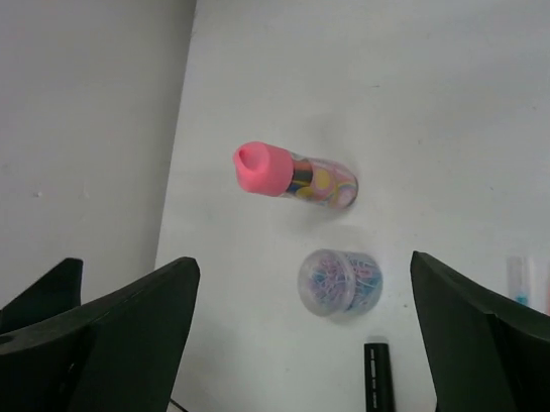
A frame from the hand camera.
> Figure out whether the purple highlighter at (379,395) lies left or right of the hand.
The purple highlighter at (379,395)? right.
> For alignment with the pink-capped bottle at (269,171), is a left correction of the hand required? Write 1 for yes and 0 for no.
1
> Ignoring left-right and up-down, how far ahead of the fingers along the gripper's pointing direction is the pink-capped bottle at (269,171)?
It's 5.6 in.
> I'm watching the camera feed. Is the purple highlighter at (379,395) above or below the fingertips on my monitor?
The purple highlighter at (379,395) appears below the fingertips in the 2D image.
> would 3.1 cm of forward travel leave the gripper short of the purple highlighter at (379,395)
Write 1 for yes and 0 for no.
0
